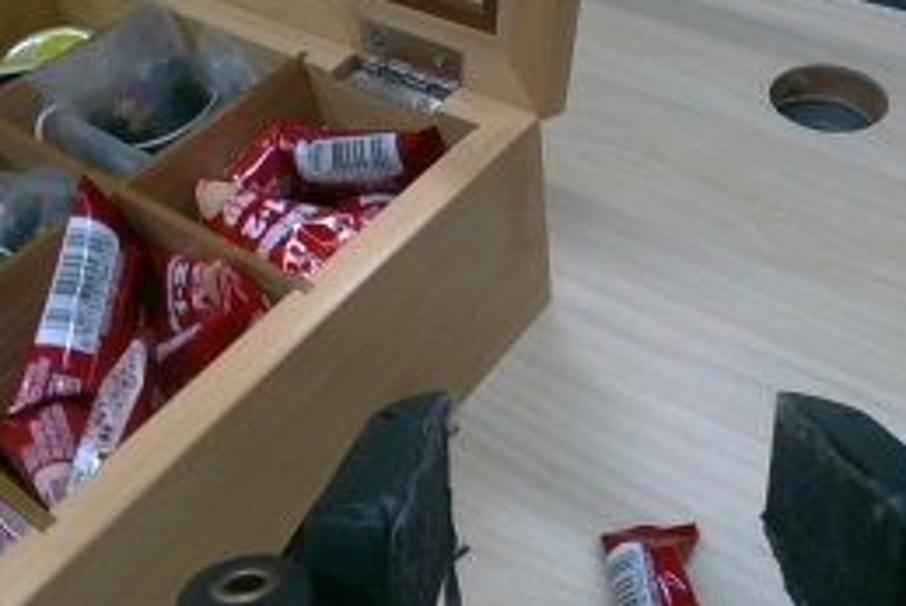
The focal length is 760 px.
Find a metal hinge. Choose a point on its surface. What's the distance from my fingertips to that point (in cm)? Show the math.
Where the fingertips would meet: pixel (604, 442), depth ≈ 11.2 cm
Metal hinge: pixel (407, 68), depth ≈ 22.3 cm
Forward = object depth − fingertip depth = 22.3 − 11.2 = 11.1 cm
Right of the fingertips ≈ -4.9 cm
Down from the fingertips ≈ -10.3 cm
Distance = √(forward² + right² + down²) = √(11.1² + (-4.9)² + (-10.3)²) = 15.9 cm
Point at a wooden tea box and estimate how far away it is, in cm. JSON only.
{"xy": [400, 324], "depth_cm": 19.5}
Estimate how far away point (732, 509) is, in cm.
21.8
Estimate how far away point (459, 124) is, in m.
0.208
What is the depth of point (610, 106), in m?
0.332
